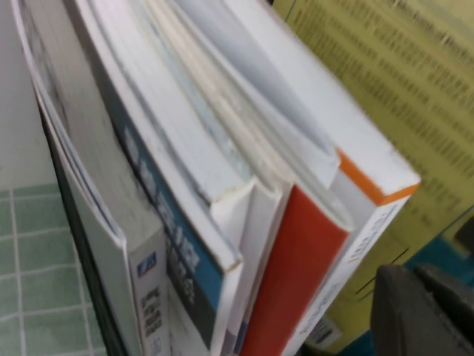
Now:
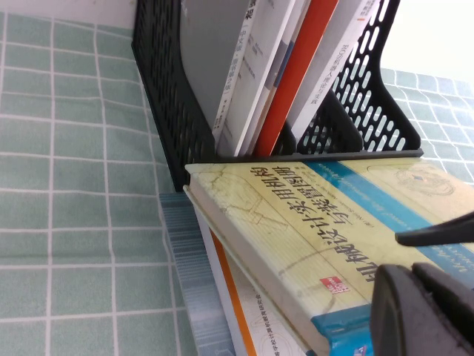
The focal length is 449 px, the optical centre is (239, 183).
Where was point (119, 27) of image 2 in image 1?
[44, 183]
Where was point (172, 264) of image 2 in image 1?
out of view
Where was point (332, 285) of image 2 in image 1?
out of view
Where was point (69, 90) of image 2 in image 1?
out of view
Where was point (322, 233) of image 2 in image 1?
out of view
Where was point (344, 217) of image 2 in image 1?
out of view
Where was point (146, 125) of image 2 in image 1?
[86, 334]
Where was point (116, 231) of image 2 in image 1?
out of view
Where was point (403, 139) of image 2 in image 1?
hidden
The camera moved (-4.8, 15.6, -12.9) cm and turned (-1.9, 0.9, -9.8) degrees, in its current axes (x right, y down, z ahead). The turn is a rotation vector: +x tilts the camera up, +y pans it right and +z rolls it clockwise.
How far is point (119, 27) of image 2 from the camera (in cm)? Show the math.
In image 1: (44, 183)
Lens distortion: small
With the camera's turn undone = (44, 183) rotated by (1.9, -0.9, 9.8) degrees = (39, 134)
Parallax in y = 134 - 27 = 107 px
Pixels from centre = 134 - 183 = -49 px
Depth = (focal length * move down - pixels from centre * move ahead) / parallax = (449 * 15.6 - (-49) * (-12.9)) / 107 = (7004.4 - 632.1) / 107 = 6372.3 / 107 = 59.6 cm
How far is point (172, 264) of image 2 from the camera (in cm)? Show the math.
In image 1: out of view, so can't triangulate
Depth ≈ 41.5 cm
